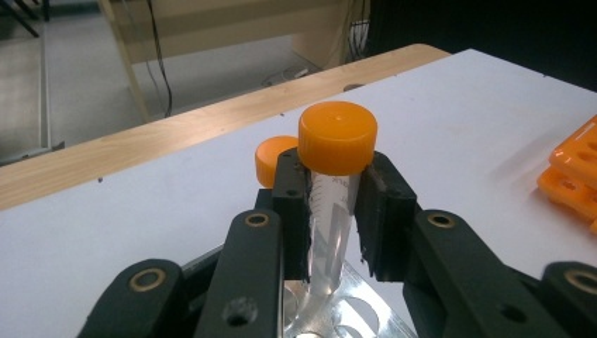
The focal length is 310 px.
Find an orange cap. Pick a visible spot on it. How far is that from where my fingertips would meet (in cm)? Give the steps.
Where the fingertips would meet: pixel (325, 174), depth ≈ 11.2 cm
Orange cap: pixel (337, 123), depth ≈ 9.0 cm
Forward = object depth − fingertip depth = 9.0 − 11.2 = -2.2 cm
Right of the fingertips ≈ 0.2 cm
Down from the fingertips ≈ -1.5 cm
Total distance = √(forward² + right² + down²) = √((-2.2)² + 0.2² + (-1.5)²) = 2.7 cm
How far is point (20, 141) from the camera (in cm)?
142.1
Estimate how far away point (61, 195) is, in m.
0.265
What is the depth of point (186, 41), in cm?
137.1
